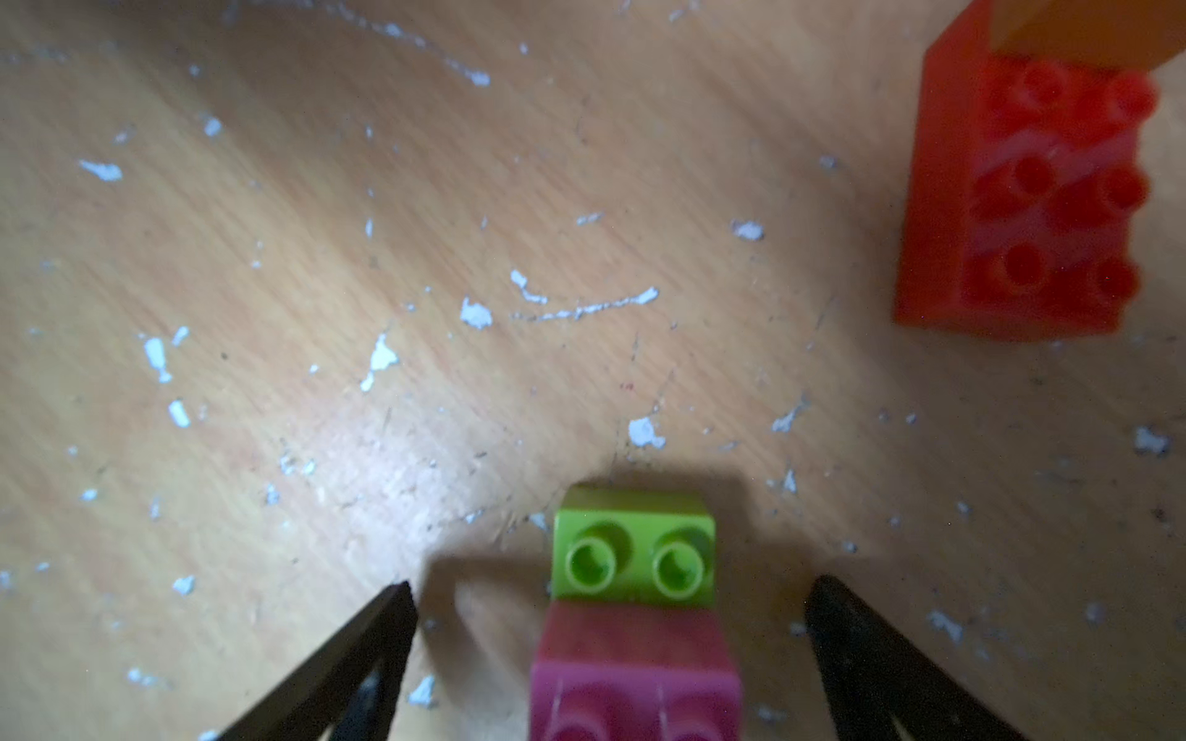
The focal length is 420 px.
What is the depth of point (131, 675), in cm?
10.3
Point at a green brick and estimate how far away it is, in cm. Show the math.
Location: (636, 541)
Edges: (554, 541), (714, 552)
Span in pixels = √((714 − 554)² + (552 − 541)²) = 160 px
Physical span ≈ 3.2 cm
Distance = focal length × physical span ÷ span in pixels = 420 × 3.2 ÷ 160 = 8.4 cm
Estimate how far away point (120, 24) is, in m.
0.11
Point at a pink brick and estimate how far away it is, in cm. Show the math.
Location: (632, 670)
Edges: (532, 670), (736, 670)
Span in pixels = 736 − 532 = 204 px
Physical span ≈ 3.6 cm
Distance = focal length × physical span ÷ span in pixels = 420 × 3.6 ÷ 204 = 7.4 cm
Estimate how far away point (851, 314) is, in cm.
10.0
